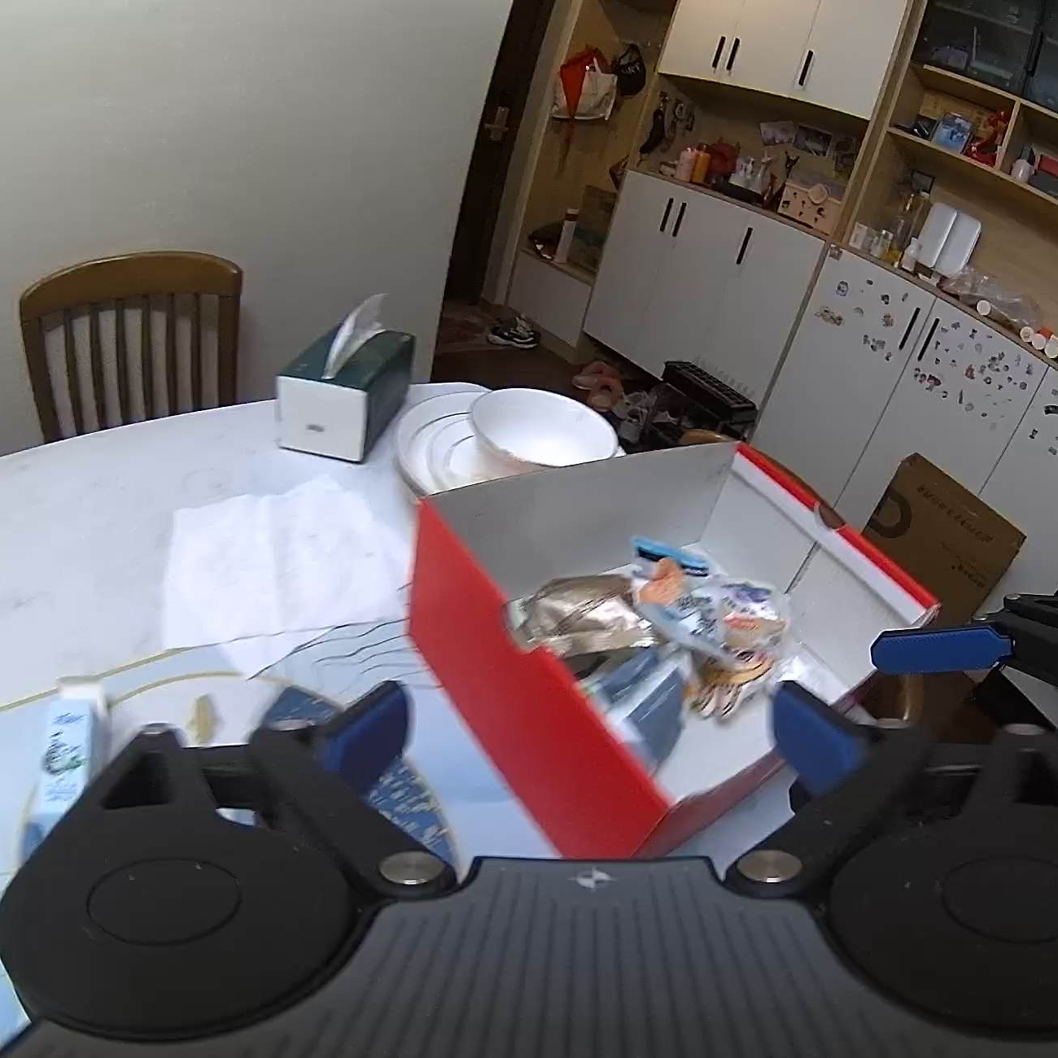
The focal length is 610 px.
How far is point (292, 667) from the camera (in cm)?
32.9
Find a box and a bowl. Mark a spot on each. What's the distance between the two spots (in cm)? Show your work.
Box: pixel (925, 523), depth: about 156.4 cm
Bowl: pixel (537, 427), depth: about 48.6 cm
Offset in the image plane: about 100.0 cm
Depth offset = 156.4 - 48.6 = 107.8 cm
Distance = sqrt(offset in the image plane^2 + depth offset^2) = sqrt(100.0^2 + 107.8^2) = 147.0 cm
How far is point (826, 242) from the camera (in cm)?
172.2
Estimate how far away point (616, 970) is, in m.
0.04
